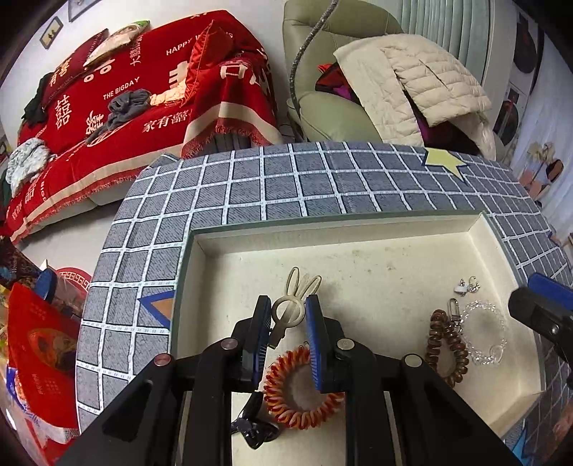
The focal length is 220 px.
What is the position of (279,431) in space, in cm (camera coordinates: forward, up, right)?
(10.2, -11.6, -0.6)

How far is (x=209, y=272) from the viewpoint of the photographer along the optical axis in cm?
17.2

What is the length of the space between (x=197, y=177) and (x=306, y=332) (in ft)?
0.737

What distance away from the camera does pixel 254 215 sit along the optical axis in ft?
0.701

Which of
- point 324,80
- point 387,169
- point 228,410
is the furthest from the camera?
point 324,80

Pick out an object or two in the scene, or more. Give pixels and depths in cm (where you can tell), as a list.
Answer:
- heart charm (483,333)
- beige rabbit-ear hair clip (294,303): 13.1 cm
- brown coil band (445,348)
- green armchair (321,96): 57.5 cm
- red-orange coil band (297,390)
- black clip (254,428): 9.5 cm

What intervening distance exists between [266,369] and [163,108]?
1072 millimetres

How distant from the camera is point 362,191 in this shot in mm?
231

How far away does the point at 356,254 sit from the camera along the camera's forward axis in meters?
0.181

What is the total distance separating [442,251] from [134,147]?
3.301 feet

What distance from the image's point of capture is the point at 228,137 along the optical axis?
2.463 feet

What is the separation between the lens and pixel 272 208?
0.219m

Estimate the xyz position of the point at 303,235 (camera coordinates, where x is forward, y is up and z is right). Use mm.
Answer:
(175, 8, 11)

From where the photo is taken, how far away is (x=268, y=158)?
270 mm

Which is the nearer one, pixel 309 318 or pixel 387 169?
pixel 309 318

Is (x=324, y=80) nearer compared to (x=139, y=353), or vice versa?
(x=139, y=353)

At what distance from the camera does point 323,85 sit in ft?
2.165

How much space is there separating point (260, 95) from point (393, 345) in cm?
74.6
